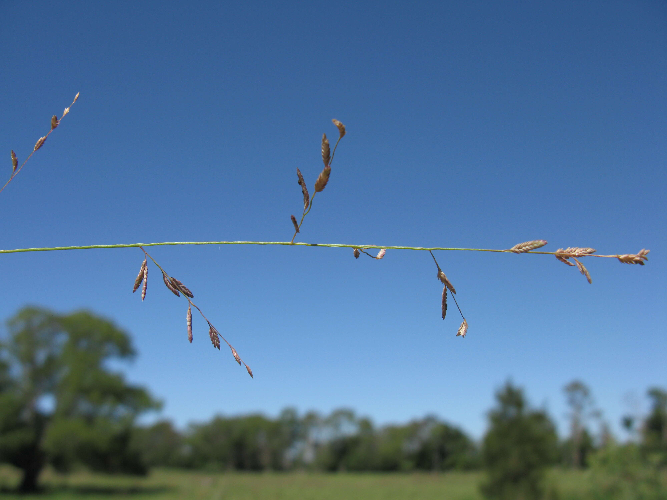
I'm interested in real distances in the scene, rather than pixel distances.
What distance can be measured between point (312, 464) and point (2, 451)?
99.6ft

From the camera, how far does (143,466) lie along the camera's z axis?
23438mm

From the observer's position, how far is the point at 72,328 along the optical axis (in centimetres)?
1925

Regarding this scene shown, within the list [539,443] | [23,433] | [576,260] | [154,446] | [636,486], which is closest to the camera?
[576,260]

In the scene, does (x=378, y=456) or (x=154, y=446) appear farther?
(x=378, y=456)

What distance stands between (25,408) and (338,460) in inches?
1230

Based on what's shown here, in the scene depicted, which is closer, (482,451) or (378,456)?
(482,451)

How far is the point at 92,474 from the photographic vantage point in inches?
885

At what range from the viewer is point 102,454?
61.0 ft

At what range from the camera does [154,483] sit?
24828mm

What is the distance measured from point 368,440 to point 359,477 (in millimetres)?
12564

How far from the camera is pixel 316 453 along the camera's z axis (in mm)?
42625

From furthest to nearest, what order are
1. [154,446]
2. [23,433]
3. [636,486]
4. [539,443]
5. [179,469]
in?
[179,469], [154,446], [23,433], [539,443], [636,486]

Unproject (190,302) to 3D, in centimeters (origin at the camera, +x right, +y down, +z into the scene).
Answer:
(-15, 5, 44)

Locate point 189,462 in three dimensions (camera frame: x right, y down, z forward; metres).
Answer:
(-12.38, 18.31, 37.09)

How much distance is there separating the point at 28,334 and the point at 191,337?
73.5 ft

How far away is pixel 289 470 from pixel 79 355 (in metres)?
28.1

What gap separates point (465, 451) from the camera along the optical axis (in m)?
41.9

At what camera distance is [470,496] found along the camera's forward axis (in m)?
18.8

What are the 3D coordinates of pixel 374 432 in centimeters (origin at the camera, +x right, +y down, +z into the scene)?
(417, 1869, 4409)

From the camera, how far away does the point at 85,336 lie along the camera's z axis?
764 inches

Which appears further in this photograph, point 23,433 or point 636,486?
point 23,433

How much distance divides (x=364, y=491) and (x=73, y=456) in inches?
522
